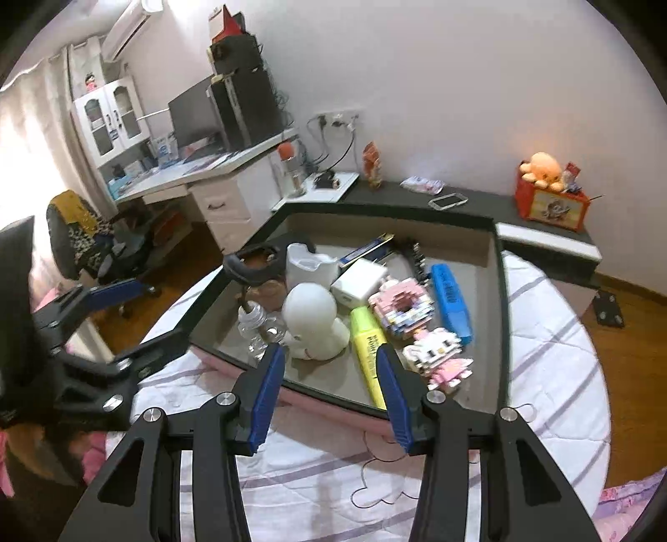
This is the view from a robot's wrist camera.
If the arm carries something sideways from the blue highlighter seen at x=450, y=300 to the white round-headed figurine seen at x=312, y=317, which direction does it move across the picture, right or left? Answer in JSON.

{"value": "left"}

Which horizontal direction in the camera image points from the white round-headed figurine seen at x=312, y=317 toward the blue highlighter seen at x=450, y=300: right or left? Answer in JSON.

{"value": "right"}

